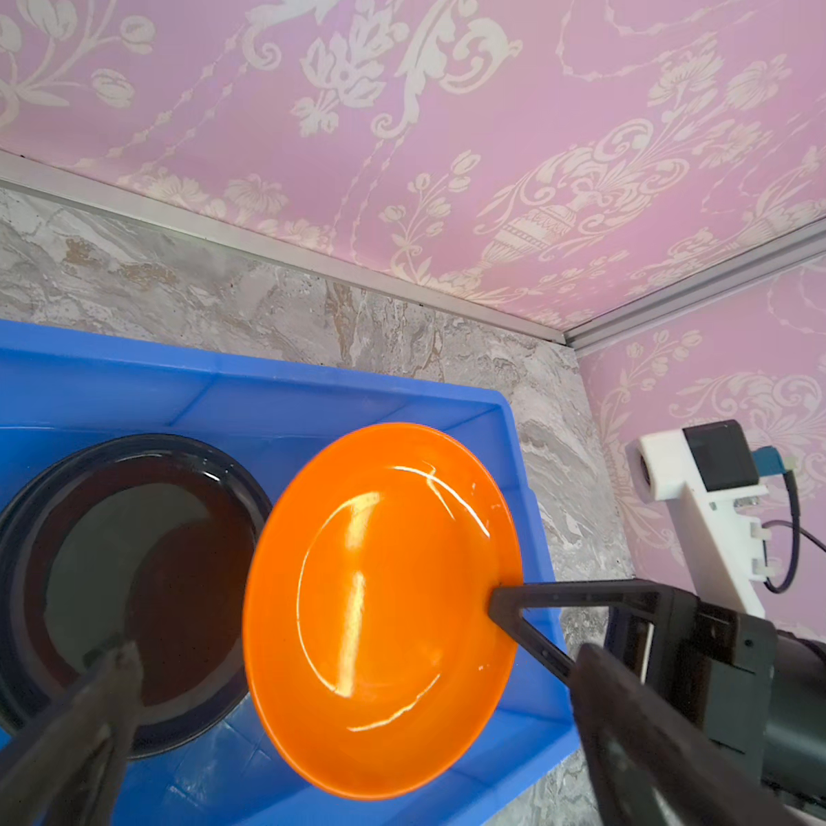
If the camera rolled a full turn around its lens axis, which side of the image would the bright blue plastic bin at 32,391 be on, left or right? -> Left.
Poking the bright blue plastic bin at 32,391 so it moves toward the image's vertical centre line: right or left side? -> Left.
